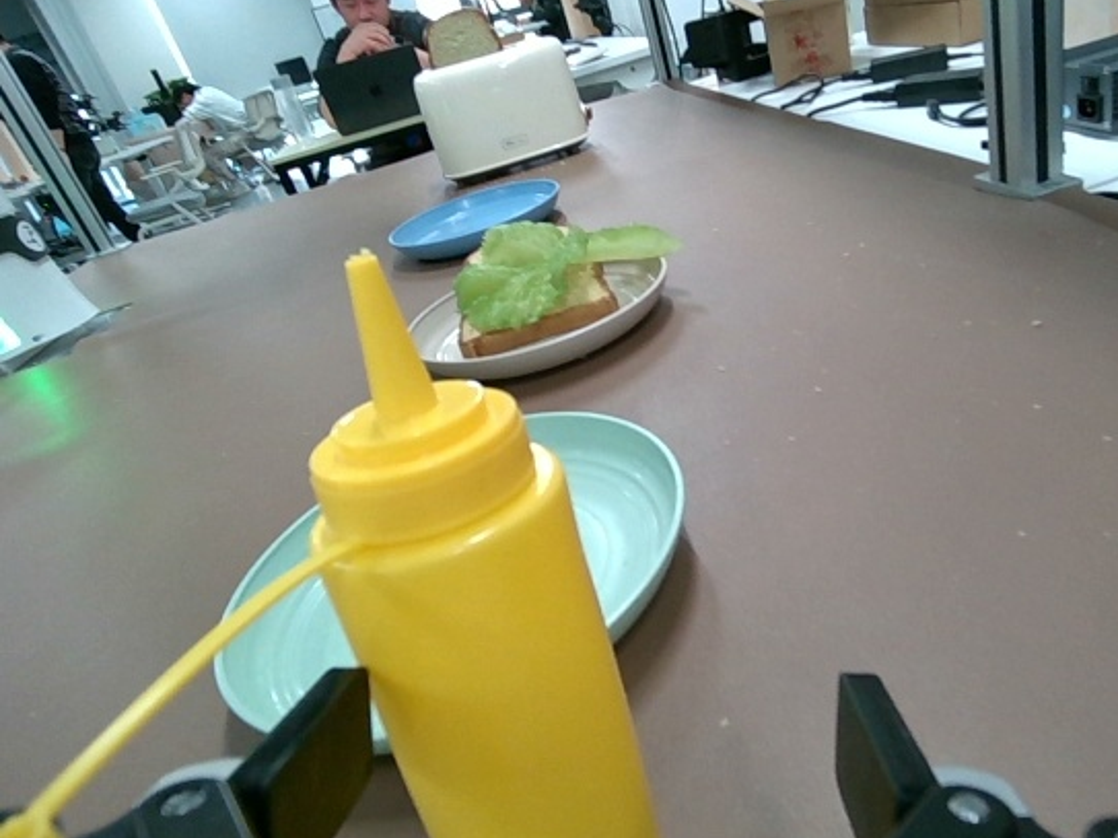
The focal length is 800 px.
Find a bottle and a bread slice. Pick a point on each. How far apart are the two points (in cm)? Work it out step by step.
Bottle: pixel (464, 600), depth ≈ 12.1 cm
Bread slice: pixel (587, 301), depth ≈ 56.6 cm
Gap across the image ≈ 10.3 cm
Depth gap = 56.6 - 12.1 = 44.5 cm
Distance = sqrt(gap across the image^2 + depth gap^2) = sqrt(10.3^2 + 44.5^2) = 45.7 cm
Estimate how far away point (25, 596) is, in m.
0.437
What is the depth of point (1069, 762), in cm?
21.5
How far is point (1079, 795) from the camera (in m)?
0.207
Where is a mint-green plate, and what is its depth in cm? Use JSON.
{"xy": [624, 478], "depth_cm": 37.2}
